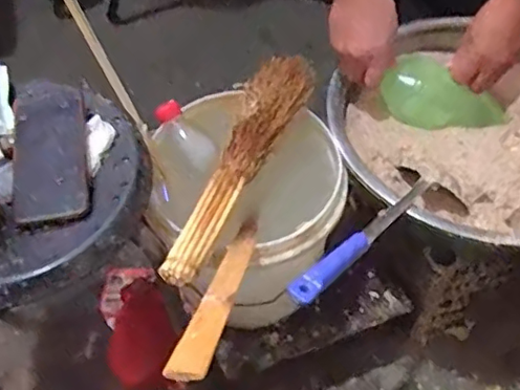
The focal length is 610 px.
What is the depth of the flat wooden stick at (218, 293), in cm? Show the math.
Edge pixels: (255, 221), (175, 382)
Real span across the line of sight ≈ 17.2 cm
Apparent span = sqrt((255 - 175)^2 + (382 - 221)^2) = 180 px
Distance = focal length * real span / apparent span = 610 * 17.2 / 180 = 58.3 cm
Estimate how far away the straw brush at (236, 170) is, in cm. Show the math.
Edge pixels: (300, 55), (161, 277)
Real span across the line of sight ≈ 30.7 cm
Apparent span = sqrt((300 - 161)^2 + (277 - 55)^2) = 262 px
Distance = focal length * real span / apparent span = 610 * 30.7 / 262 = 71.5 cm
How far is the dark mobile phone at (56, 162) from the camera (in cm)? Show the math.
Edge pixels: (49, 81), (49, 223)
Real span across the line of sight ≈ 15.4 cm
Apparent span = 223 - 81 = 142 px
Distance = focal length * real span / apparent span = 610 * 15.4 / 142 = 66.2 cm
